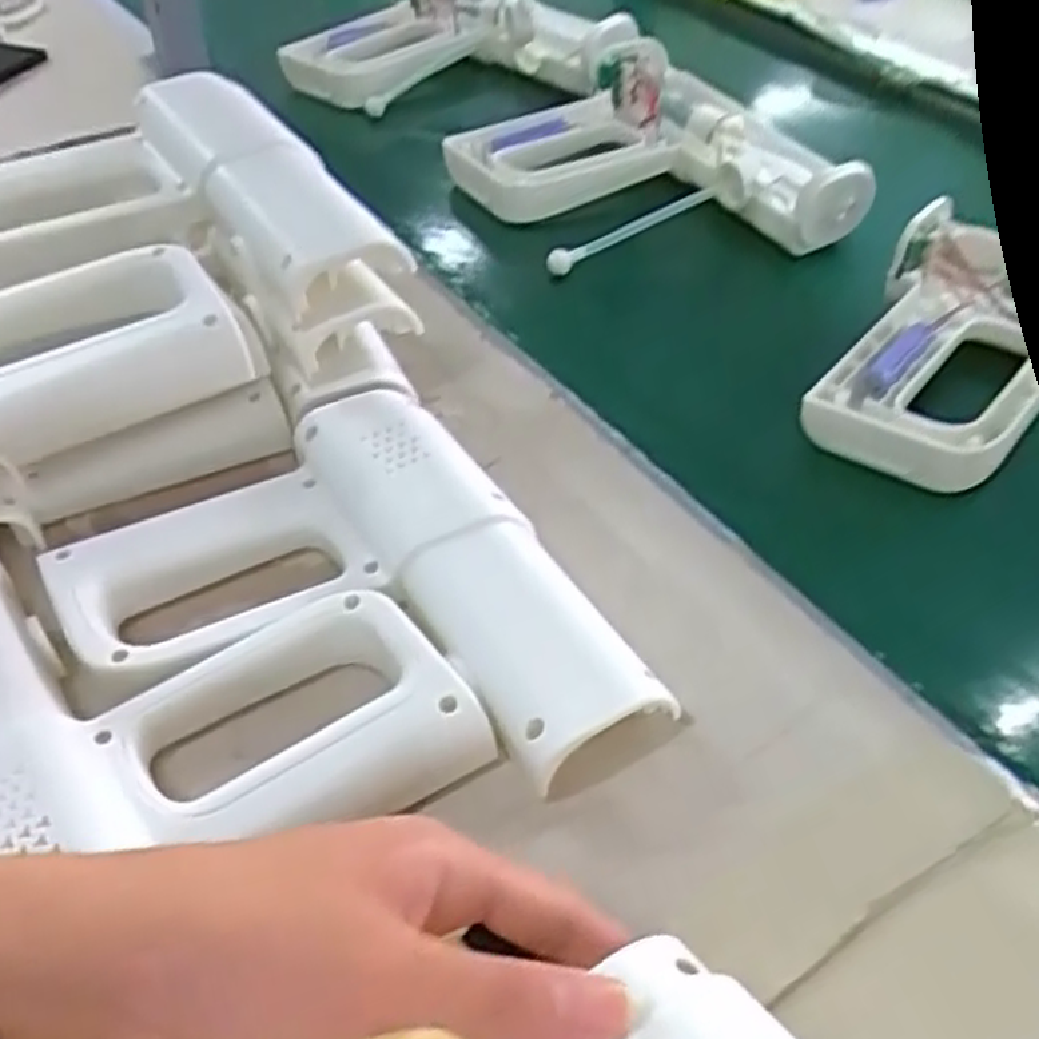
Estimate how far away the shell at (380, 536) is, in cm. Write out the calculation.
Edge pixels: (79, 660), (465, 451)
True size ≈ 16.9 cm
Size in pixels = sqrt((465 - 79)^2 + (660 - 451)^2) = 439 px
Focal length ≈ 1060 px
Distance = focal length * true size / size in pixels = 1060 * 16.9 / 439 = 40.8 cm
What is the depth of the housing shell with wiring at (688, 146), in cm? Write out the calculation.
Edge pixels: (443, 140), (876, 190)
True size ≈ 26.5 cm
Size in pixels = sqrt((876 - 443)^2 + (190 - 140)^2) = 436 px
Distance = focal length * true size / size in pixels = 1060 * 26.5 / 436 = 64.4 cm
